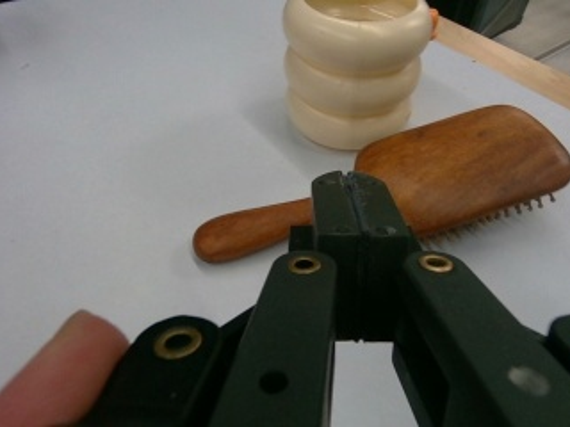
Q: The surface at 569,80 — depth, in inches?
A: 15.7 inches.
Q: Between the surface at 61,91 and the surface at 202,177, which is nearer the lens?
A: The surface at 202,177.
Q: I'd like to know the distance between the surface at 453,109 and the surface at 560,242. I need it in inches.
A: 6.1 inches.
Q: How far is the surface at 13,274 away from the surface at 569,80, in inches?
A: 20.9 inches.
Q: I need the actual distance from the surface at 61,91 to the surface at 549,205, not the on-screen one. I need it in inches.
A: 16.4 inches.
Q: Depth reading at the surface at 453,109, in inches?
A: 13.5 inches.
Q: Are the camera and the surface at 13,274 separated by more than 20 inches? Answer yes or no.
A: No.
